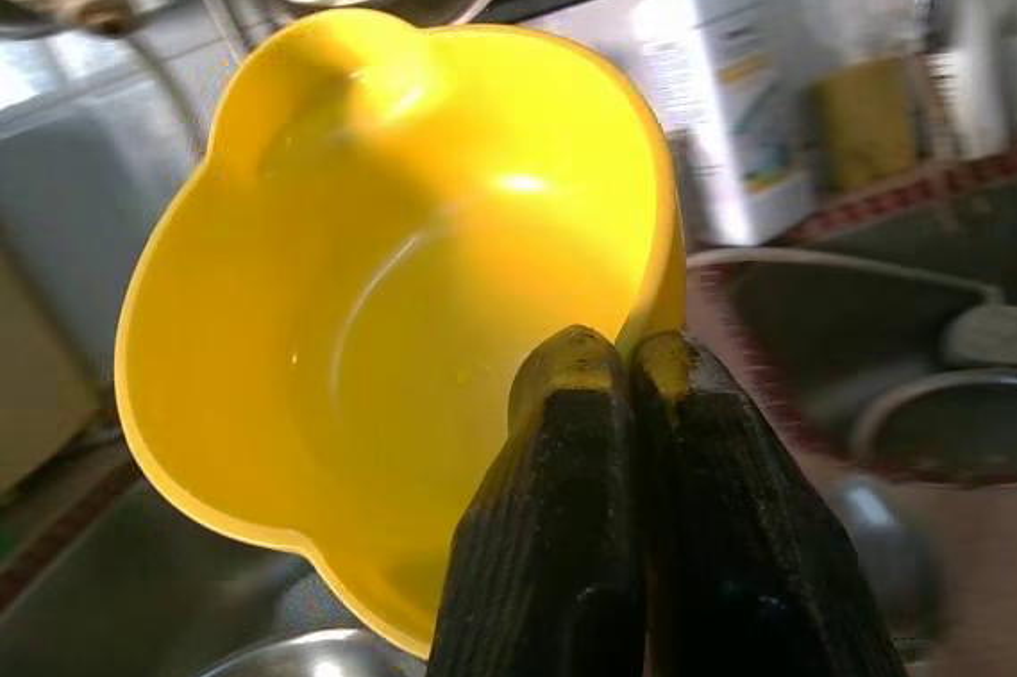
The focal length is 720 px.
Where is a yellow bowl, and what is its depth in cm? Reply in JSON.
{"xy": [411, 202], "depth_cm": 19.2}
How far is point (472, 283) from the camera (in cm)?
18.3
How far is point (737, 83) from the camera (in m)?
0.498
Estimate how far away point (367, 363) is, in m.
0.182
